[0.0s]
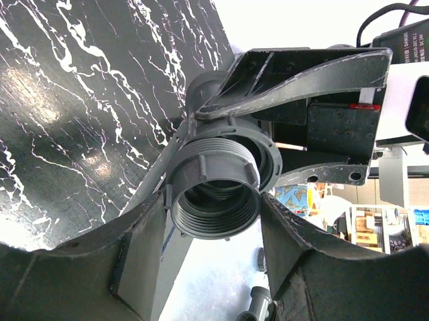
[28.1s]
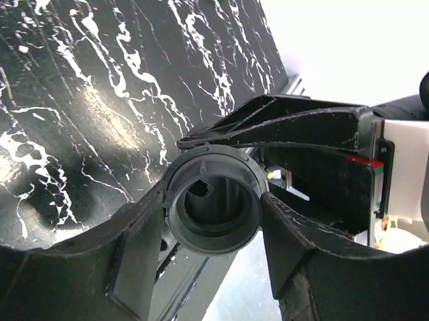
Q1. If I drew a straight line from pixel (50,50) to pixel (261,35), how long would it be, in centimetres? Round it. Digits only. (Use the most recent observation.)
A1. 45

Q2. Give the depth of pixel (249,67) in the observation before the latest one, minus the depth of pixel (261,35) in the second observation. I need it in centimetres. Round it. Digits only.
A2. -38

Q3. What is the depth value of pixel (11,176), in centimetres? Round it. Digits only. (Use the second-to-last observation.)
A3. 24

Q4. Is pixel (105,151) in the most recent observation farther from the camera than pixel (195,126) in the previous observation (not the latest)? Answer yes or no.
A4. Yes.

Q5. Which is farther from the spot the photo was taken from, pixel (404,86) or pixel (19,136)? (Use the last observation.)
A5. pixel (404,86)

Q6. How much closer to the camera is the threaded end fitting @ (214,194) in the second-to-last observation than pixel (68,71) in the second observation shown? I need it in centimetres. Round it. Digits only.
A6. 11

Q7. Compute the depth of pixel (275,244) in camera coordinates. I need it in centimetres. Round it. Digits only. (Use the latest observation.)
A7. 11

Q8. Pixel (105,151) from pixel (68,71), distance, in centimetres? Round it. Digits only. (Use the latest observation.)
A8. 9

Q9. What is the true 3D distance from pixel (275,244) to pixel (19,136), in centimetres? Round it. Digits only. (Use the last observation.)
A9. 25

